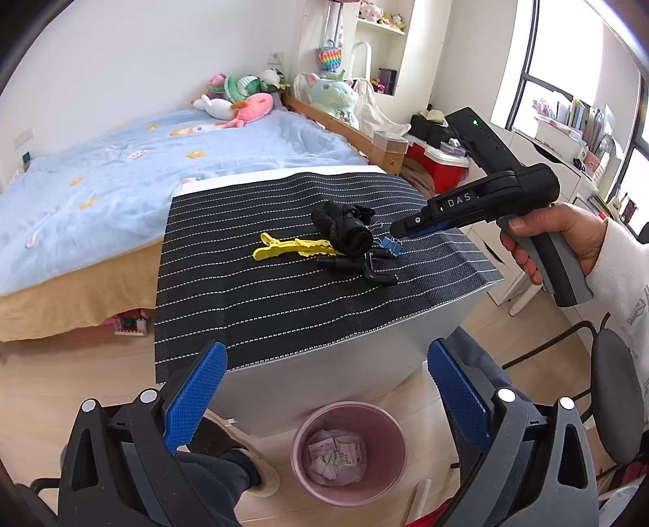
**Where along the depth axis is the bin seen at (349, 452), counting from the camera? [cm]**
I'd say 46.6 cm.

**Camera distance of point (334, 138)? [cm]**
Depth: 62.9 cm.

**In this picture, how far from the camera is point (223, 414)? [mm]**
The camera is 271 mm from point (223, 414).

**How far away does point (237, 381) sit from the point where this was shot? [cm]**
That's 19.3 cm.

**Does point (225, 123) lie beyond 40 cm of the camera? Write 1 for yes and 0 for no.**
1

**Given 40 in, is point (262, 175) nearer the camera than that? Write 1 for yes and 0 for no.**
1

